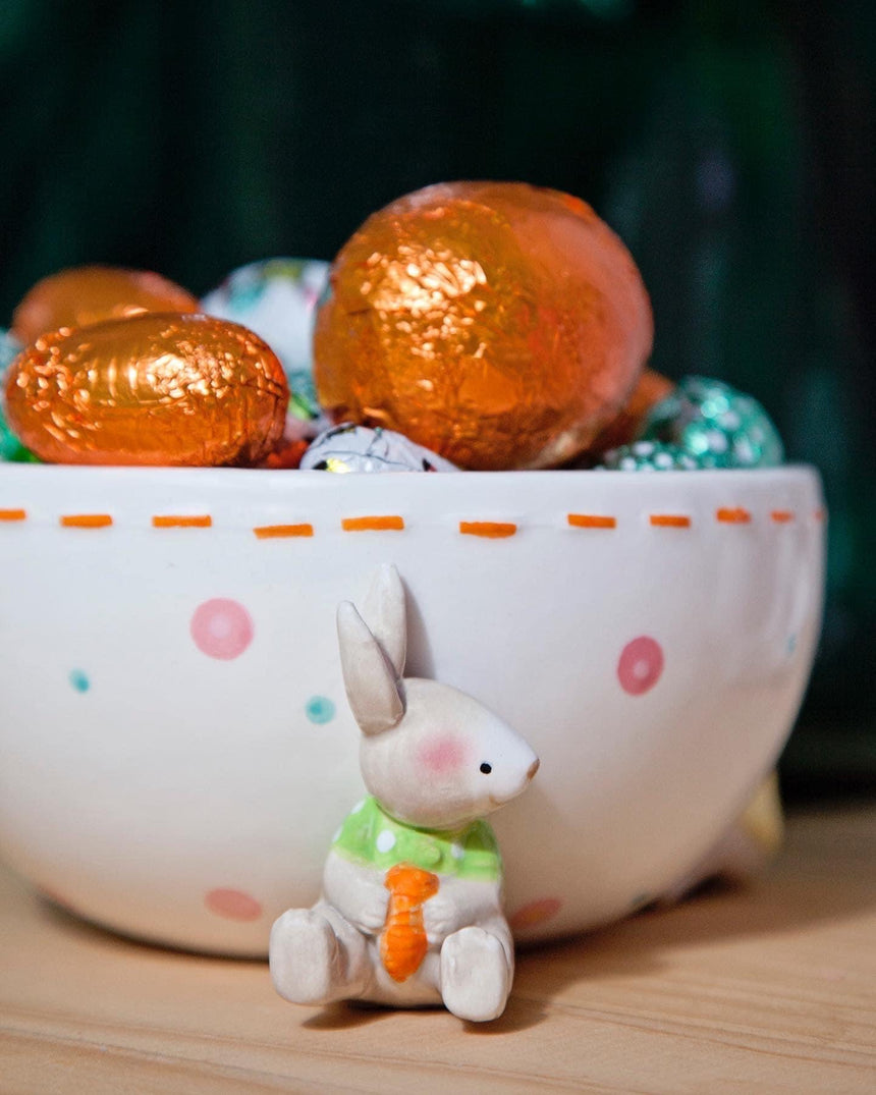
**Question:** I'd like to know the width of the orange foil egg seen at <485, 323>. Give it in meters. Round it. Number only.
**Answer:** 0.06

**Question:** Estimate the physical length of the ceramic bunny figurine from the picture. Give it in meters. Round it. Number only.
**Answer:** 0.07

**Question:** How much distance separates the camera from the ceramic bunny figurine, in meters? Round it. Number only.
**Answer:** 0.35

